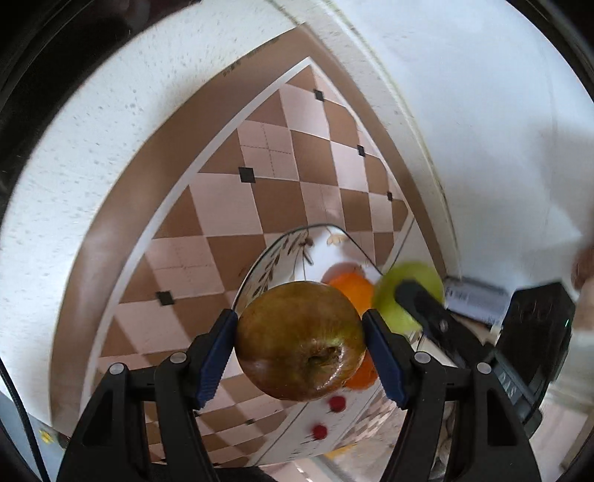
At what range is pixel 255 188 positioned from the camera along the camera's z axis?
18.2 centimetres

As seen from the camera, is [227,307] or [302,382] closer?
[302,382]

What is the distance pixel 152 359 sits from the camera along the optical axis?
0.152 meters

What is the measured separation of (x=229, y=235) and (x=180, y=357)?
0.400 ft

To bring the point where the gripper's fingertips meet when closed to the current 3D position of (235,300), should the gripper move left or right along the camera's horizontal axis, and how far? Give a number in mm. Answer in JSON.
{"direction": "left", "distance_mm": 55}

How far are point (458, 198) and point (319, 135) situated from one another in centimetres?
27.6

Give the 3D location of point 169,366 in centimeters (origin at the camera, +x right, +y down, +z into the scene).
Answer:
(-4.4, 4.0, 6.2)

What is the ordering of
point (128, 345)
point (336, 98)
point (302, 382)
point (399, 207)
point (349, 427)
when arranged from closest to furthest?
1. point (302, 382)
2. point (128, 345)
3. point (336, 98)
4. point (399, 207)
5. point (349, 427)

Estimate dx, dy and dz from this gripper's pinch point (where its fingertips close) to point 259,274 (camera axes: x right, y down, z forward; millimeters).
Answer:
(-34, -14, 70)

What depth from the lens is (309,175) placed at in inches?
8.30

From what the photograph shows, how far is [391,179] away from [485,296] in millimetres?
409

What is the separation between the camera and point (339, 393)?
328 mm

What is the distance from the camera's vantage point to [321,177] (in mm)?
220

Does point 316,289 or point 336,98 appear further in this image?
point 336,98

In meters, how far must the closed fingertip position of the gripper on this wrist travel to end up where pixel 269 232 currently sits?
0.089

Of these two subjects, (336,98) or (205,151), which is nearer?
(205,151)

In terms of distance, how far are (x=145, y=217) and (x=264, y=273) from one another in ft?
0.374

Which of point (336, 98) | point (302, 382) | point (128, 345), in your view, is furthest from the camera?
point (336, 98)

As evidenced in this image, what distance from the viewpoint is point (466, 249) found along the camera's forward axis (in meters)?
0.419

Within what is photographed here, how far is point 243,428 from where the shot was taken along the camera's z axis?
0.735 ft

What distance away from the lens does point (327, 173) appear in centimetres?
22.3

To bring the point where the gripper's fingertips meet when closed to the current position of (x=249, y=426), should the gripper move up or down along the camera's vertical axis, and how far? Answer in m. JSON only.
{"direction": "down", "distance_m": 0.195}

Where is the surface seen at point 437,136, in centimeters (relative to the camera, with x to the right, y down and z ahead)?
(19.0, -15.6, 23.7)

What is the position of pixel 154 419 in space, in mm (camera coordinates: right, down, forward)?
(-153, 179, 155)

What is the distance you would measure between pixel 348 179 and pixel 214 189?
0.148 metres

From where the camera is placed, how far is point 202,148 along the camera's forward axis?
14.9 cm

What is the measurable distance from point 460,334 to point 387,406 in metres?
0.578
